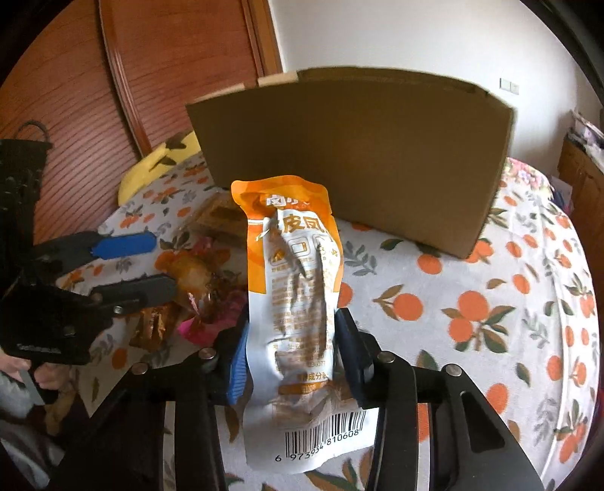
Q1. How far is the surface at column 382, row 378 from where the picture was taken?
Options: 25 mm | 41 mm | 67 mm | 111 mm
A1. 67 mm

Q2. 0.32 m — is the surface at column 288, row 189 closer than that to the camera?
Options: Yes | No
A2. Yes

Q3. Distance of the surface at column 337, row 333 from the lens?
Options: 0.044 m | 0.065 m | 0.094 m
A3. 0.094 m

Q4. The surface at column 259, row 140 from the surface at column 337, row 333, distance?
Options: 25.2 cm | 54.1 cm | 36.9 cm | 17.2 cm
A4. 17.2 cm

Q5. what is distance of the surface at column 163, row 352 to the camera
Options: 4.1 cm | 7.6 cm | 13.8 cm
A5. 13.8 cm

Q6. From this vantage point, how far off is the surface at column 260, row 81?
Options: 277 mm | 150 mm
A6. 277 mm

